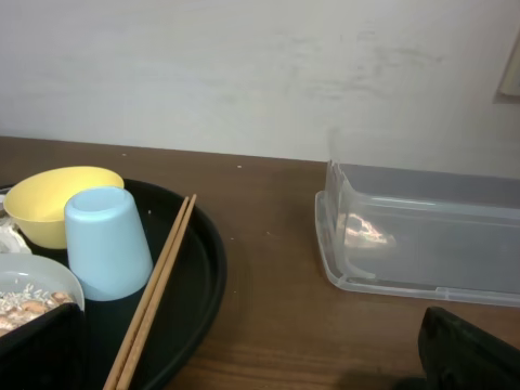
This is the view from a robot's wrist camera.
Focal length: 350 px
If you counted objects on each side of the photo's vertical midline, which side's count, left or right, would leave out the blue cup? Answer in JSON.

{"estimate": "right"}

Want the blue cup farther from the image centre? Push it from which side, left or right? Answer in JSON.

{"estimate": "right"}

